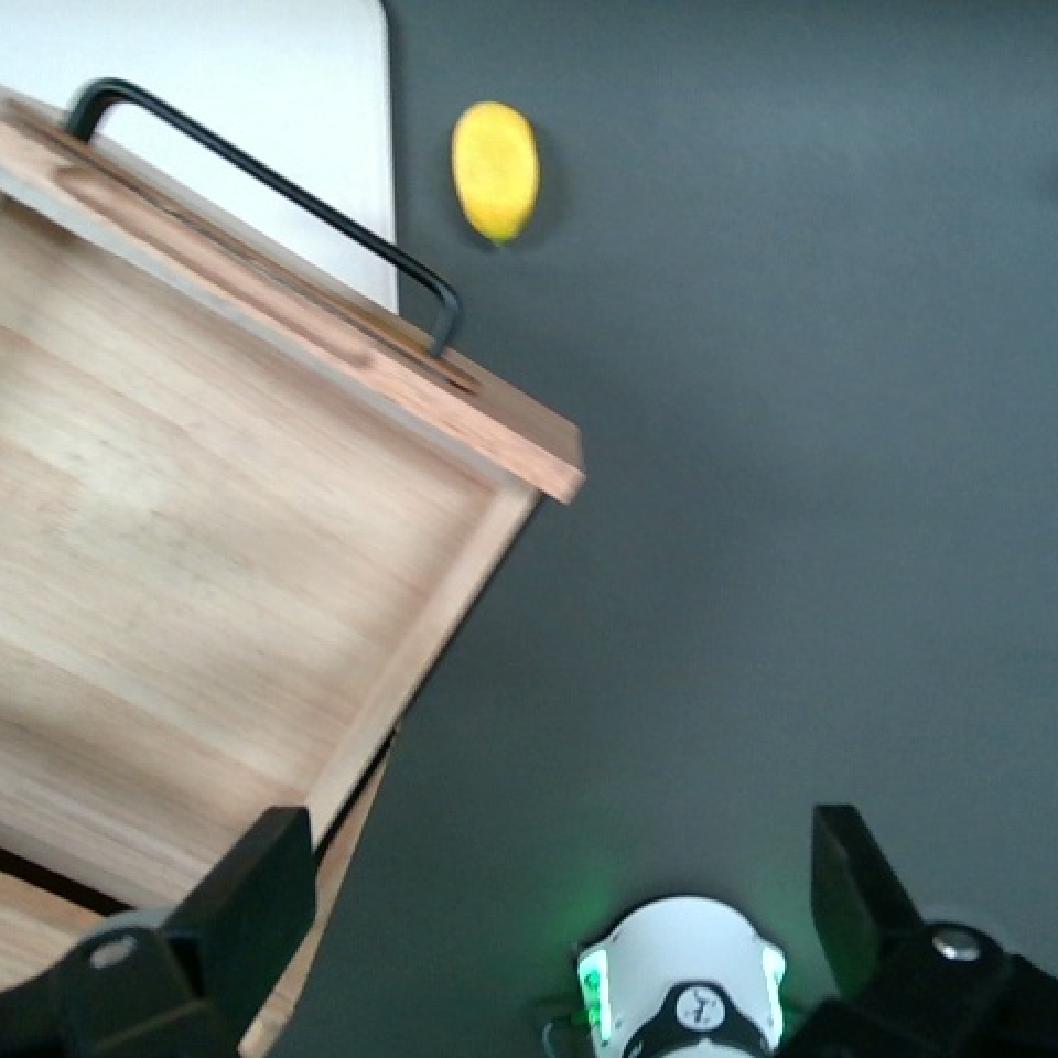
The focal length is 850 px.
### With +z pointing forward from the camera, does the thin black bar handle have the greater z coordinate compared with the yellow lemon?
No.

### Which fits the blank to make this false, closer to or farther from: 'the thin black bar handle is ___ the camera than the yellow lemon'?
Farther from.

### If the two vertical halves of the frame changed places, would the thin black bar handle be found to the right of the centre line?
Yes.

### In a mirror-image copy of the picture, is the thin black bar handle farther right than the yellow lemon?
Yes.

